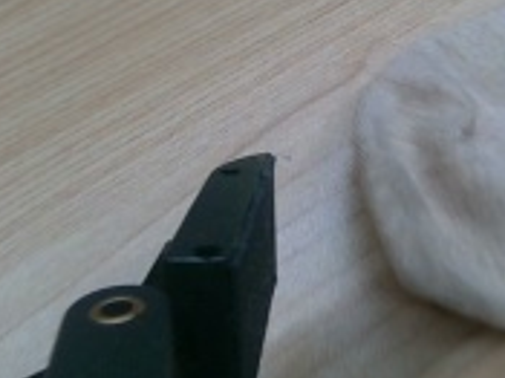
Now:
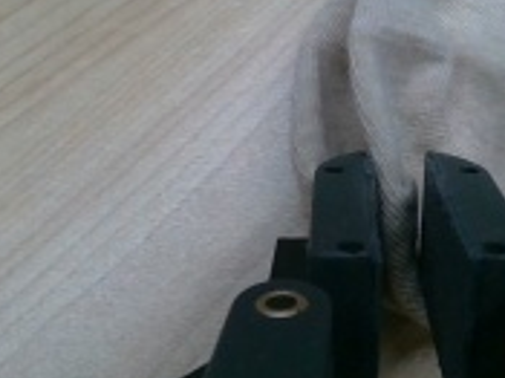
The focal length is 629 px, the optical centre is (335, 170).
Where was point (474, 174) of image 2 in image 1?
on the gripper
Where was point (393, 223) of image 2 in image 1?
moved
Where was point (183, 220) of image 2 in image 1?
out of view
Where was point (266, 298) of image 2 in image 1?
on the gripper
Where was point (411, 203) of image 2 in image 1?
moved
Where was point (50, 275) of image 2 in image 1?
out of view
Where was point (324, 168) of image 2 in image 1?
on the gripper
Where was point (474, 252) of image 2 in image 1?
on the gripper
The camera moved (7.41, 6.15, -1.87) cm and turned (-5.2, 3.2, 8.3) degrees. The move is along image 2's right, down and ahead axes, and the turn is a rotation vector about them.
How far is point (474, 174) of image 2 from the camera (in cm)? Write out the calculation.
In image 1: it moves with the camera, so can't triangulate
Depth: about 9.2 cm
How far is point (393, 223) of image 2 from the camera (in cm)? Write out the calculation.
In image 1: it moved, so can't triangulate
Depth: about 9.8 cm
